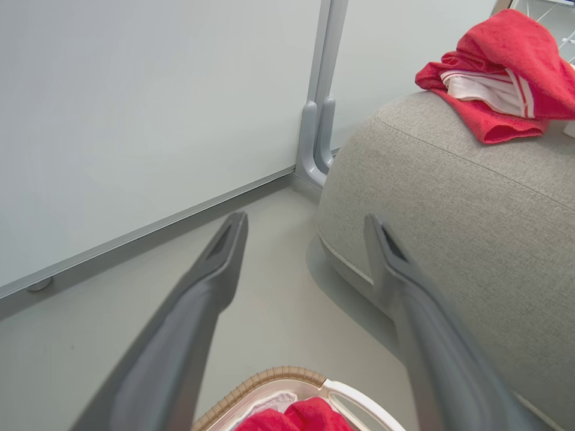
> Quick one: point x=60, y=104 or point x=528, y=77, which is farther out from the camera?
point x=60, y=104
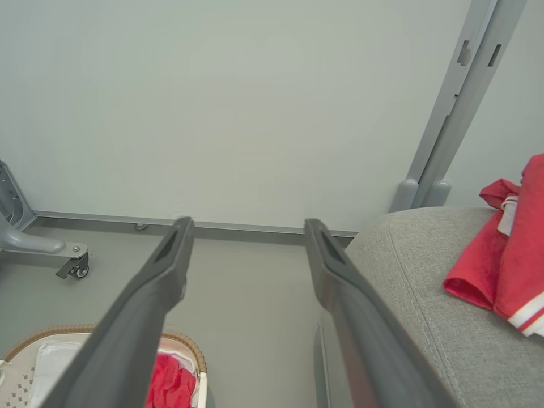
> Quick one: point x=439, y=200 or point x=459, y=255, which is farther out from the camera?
point x=439, y=200
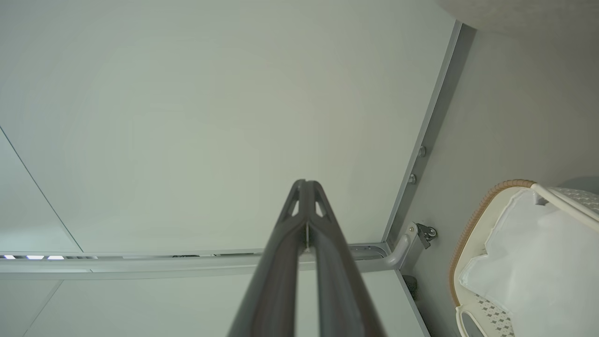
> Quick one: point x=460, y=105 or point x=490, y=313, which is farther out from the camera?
point x=460, y=105
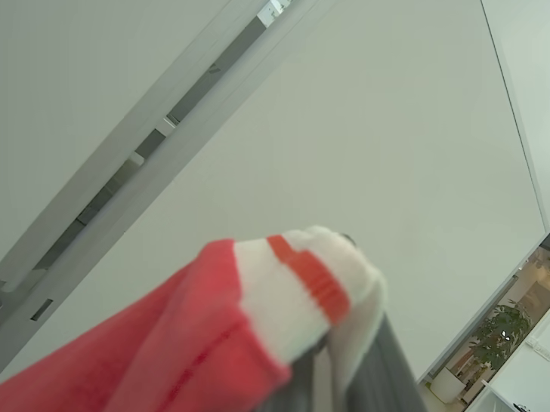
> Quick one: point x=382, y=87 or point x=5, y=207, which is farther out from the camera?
point x=382, y=87
